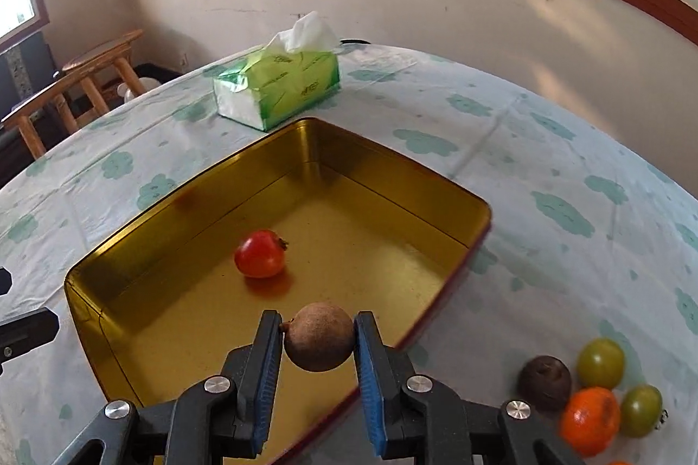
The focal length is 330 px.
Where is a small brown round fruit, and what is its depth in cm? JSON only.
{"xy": [319, 336], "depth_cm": 10.6}
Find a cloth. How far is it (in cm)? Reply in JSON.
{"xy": [596, 245], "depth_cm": 21.9}
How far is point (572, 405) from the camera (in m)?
0.127
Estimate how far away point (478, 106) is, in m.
0.375
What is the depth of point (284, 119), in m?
0.363
